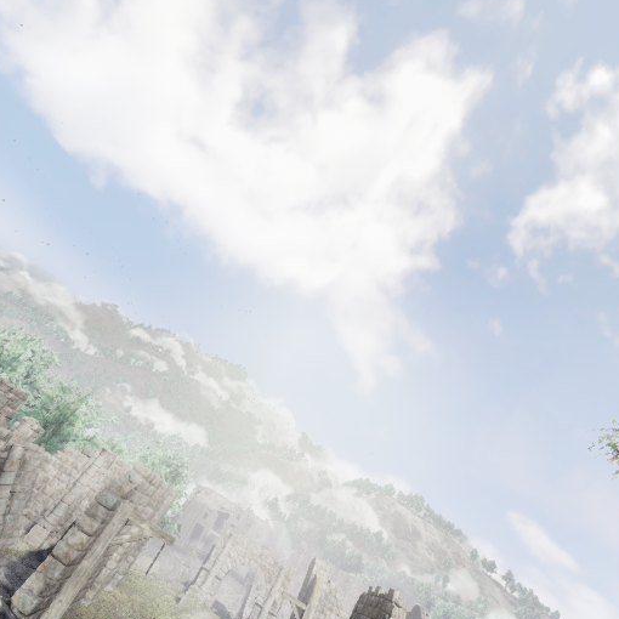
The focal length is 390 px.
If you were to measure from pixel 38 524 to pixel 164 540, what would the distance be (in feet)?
64.5

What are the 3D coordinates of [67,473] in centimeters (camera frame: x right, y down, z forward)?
(-1547, 1049, 2474)

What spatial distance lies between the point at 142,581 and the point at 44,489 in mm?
10946

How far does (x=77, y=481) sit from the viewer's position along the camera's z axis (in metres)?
24.3

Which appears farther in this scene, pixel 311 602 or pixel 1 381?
pixel 311 602

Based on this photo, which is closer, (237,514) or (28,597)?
(28,597)

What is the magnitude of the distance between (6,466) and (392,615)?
64.2 ft

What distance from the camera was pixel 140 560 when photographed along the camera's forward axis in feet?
145

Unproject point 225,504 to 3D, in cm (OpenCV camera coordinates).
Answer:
(-1628, 3741, 7486)

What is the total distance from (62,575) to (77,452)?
14148 millimetres

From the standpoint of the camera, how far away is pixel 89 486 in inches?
964

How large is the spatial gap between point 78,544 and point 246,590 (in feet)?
141

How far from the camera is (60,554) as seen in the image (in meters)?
13.0

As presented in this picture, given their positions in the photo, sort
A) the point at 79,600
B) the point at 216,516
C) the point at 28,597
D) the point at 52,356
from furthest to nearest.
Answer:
the point at 216,516
the point at 52,356
the point at 79,600
the point at 28,597

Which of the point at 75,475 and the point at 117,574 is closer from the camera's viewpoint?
the point at 117,574

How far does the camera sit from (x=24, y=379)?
39.0 m

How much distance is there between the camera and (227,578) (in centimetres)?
4774

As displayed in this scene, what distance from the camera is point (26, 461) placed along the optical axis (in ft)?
66.2

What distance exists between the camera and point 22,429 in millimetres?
24904

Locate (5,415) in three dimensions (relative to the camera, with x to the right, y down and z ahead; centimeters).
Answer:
(-1666, 582, 2115)

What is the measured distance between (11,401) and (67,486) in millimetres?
6646

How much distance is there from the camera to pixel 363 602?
1846cm

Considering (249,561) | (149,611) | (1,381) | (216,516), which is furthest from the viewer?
(216,516)
